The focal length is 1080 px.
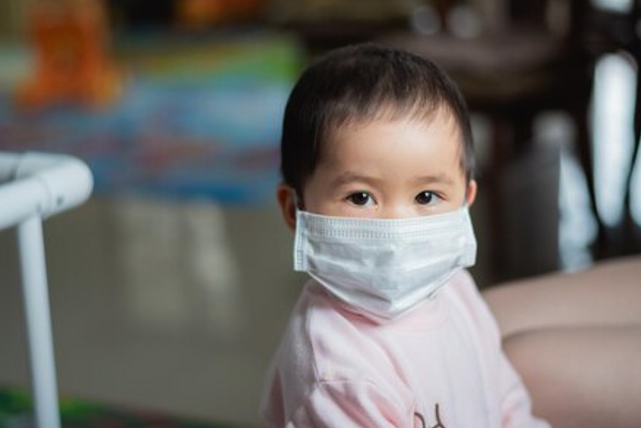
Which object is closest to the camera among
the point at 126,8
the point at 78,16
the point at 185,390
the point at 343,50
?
the point at 343,50

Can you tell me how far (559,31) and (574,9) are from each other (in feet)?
1.49

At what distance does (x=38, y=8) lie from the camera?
568 centimetres

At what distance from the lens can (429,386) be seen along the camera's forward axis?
962mm

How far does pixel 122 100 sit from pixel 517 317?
438 centimetres

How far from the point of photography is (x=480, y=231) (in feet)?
10.2

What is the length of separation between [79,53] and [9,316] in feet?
9.31

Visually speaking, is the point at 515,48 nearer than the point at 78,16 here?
Yes

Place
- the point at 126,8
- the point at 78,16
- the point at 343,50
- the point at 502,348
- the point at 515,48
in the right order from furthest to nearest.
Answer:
the point at 126,8 → the point at 78,16 → the point at 515,48 → the point at 502,348 → the point at 343,50

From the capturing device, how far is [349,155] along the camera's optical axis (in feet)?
3.03

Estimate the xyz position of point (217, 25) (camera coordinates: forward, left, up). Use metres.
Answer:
(7.31, 0.70, 1.28)

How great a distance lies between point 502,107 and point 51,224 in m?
1.60

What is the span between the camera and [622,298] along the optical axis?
1.30 meters

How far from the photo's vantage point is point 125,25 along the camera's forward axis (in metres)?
7.55

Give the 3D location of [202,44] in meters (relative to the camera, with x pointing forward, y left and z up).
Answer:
(6.89, 0.75, 1.09)

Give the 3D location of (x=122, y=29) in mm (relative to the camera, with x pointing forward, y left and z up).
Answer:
(7442, 1373, 1276)

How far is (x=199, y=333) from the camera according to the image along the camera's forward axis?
8.52ft

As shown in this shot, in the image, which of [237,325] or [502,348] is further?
[237,325]

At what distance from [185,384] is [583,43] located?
4.51ft

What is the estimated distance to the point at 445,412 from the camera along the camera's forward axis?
975 millimetres

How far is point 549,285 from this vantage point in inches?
51.8

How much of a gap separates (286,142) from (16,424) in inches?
56.6

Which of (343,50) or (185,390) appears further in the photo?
(185,390)
